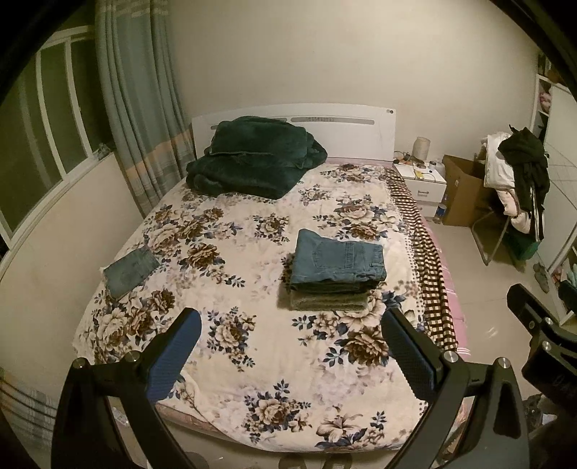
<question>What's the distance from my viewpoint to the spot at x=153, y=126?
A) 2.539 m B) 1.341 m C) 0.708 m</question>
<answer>B)</answer>
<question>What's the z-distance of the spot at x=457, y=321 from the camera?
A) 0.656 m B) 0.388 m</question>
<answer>A)</answer>
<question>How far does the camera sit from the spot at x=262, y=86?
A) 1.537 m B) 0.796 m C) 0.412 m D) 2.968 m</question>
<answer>A)</answer>
